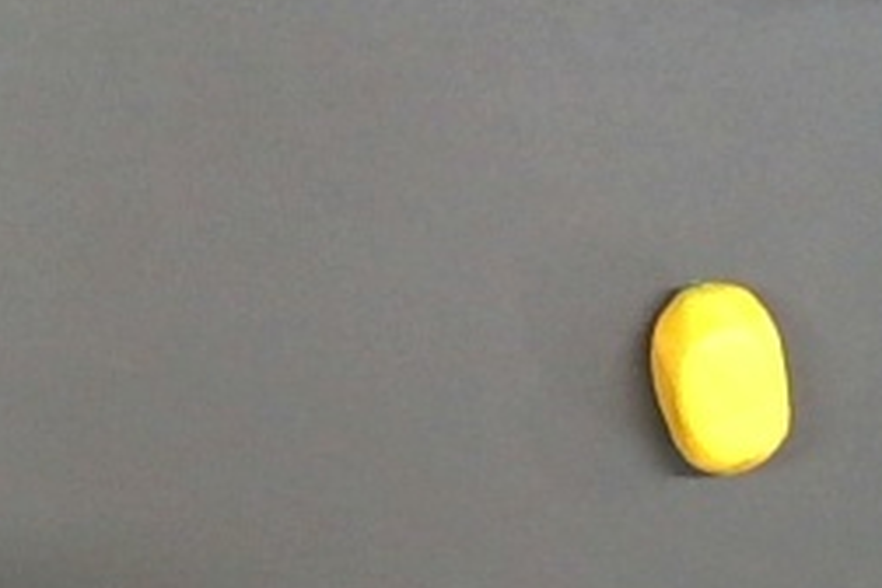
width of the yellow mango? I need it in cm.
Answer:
Just about 5.1 cm.
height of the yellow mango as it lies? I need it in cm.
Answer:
It stands 4.4 cm high.
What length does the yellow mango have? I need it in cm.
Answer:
Looks like 8.0 cm.
